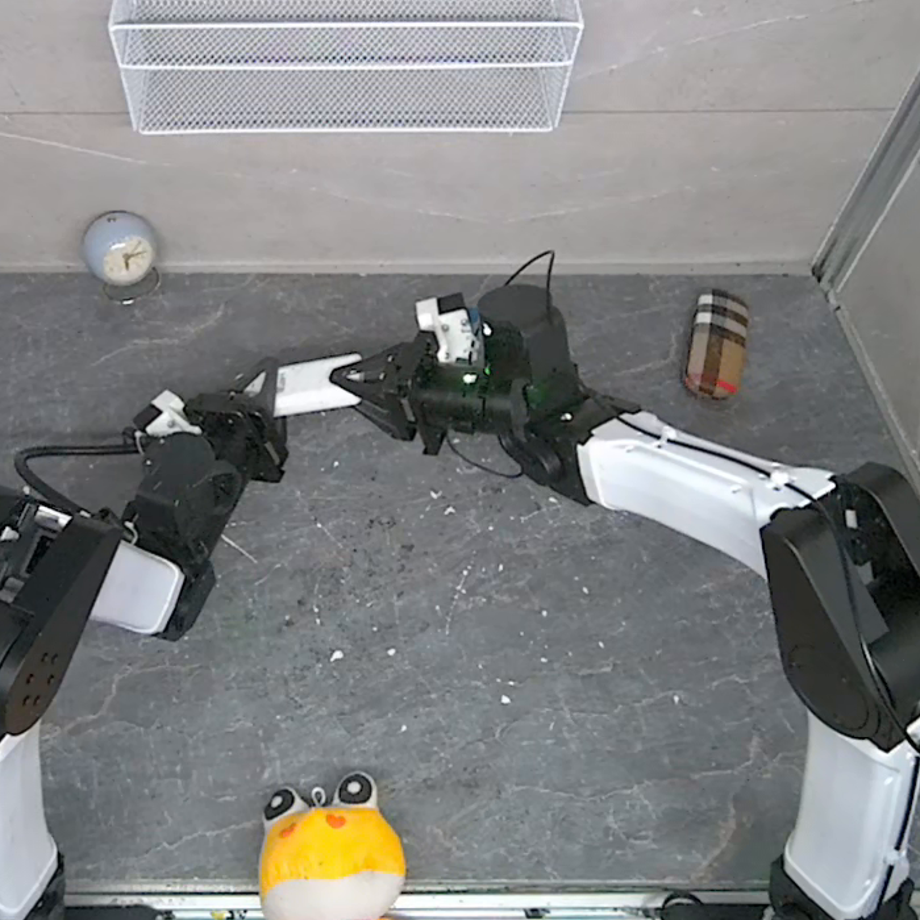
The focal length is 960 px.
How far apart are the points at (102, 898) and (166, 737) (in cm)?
13.3
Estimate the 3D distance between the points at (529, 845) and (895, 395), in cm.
72.3
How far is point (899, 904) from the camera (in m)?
0.65
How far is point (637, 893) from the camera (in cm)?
79.7
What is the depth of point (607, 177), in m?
1.16
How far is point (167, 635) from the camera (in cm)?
75.2
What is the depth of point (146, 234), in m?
1.18
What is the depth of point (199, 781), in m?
0.84
